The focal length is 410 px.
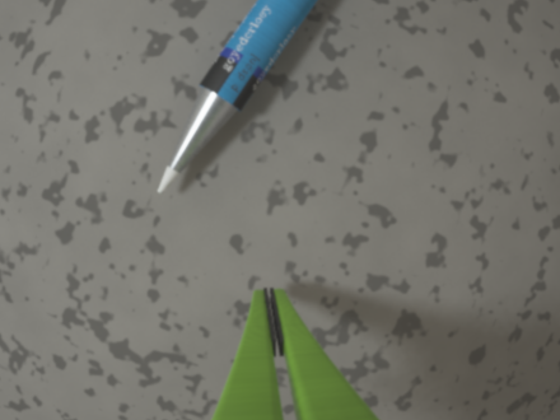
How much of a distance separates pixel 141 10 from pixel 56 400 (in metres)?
0.19

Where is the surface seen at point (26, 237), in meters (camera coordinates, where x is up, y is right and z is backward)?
(-0.013, -0.116, -0.162)

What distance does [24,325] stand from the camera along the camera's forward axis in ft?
0.55

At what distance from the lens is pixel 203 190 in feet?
0.53

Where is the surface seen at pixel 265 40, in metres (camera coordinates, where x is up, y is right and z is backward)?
(0.060, -0.004, -0.137)

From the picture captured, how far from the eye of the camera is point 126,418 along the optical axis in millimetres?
176

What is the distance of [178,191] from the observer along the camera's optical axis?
0.530 ft

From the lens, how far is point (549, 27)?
157 millimetres

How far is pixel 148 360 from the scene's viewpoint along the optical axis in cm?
17.2

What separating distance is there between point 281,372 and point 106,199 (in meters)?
0.11

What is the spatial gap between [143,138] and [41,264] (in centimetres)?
7.6

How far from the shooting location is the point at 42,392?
6.81 inches

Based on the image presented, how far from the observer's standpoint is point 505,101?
161mm
